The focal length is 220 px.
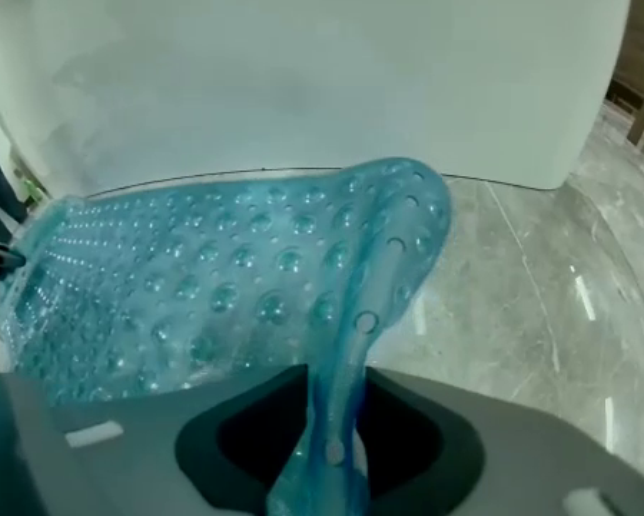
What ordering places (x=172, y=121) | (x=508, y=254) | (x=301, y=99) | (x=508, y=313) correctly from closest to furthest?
(x=508, y=313) → (x=508, y=254) → (x=301, y=99) → (x=172, y=121)

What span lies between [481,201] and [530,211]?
0.199ft

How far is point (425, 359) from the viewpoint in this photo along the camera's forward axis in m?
0.13

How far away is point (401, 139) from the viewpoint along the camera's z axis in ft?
0.66

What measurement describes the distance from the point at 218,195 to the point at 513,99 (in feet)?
1.10

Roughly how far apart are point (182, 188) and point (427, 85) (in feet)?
1.06

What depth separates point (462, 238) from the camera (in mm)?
168

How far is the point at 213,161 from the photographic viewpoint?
27.5 centimetres

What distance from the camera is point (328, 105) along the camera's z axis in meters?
0.19

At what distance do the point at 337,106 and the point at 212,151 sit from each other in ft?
0.58

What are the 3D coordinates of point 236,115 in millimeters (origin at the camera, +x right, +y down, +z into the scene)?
(-100, -164, 218)

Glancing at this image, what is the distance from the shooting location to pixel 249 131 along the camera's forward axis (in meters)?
0.23

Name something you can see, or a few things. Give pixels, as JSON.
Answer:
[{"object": "mat", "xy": [196, 290]}]

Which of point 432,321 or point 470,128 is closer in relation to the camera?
point 432,321

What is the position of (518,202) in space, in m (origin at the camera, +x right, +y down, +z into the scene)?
(0.213, -0.062, 0.181)

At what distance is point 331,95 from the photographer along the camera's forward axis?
184 mm

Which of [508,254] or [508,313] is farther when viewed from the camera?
[508,254]

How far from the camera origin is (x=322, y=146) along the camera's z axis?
0.23 meters
